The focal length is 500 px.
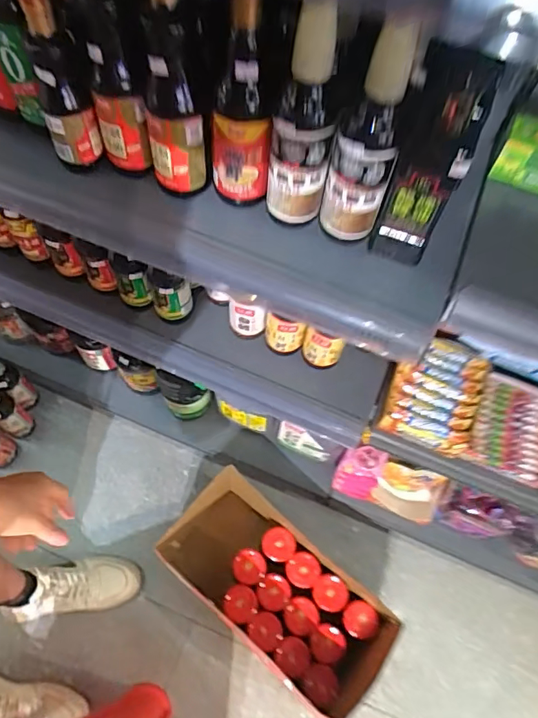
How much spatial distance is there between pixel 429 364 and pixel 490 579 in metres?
0.637

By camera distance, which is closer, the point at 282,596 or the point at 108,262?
the point at 108,262

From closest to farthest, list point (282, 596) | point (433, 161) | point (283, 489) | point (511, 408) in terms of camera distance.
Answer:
1. point (433, 161)
2. point (511, 408)
3. point (282, 596)
4. point (283, 489)

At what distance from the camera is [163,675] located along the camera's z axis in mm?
1034

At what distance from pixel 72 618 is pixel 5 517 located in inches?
28.69

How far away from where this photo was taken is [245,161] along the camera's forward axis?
553 mm

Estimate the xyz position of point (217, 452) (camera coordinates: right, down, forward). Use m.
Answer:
(-0.121, 0.221, 1.173)

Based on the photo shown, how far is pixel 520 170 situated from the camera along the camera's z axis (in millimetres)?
622

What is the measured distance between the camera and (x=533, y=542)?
3.386ft

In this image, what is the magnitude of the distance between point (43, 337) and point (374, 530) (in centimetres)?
91.8

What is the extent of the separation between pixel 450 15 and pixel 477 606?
117.0 centimetres

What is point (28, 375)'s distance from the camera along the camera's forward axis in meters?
1.253

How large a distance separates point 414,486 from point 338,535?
22.0cm

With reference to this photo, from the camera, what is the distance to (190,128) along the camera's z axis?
54.2 cm

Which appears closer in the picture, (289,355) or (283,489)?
(289,355)

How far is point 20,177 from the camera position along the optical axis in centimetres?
61.8

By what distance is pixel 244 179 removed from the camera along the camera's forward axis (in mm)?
568

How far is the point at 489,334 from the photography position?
0.566 m

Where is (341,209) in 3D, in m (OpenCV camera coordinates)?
(0.079, -0.163, 0.540)

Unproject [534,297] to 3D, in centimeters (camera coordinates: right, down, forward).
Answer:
(29.9, -6.9, 56.4)

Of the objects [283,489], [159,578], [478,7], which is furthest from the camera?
[283,489]

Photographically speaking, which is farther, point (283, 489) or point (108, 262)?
point (283, 489)

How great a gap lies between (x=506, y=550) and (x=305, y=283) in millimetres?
838
